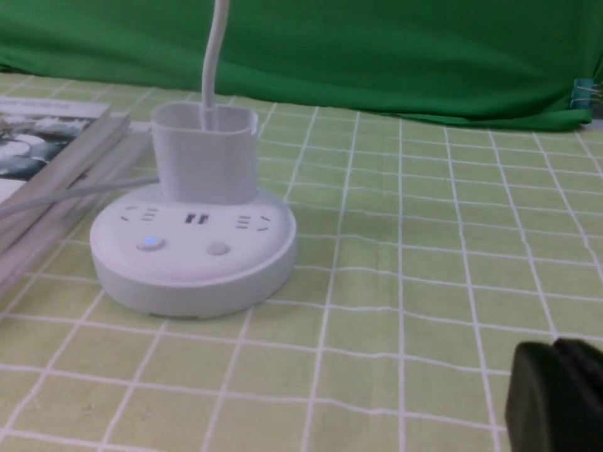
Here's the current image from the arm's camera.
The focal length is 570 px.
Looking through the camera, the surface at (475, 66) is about 58.7 centimetres away.
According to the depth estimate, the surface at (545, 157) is 53.9 centimetres from the camera.
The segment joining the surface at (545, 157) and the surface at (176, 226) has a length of 36.2 centimetres.
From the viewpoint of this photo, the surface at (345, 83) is 62.5 centimetres away.
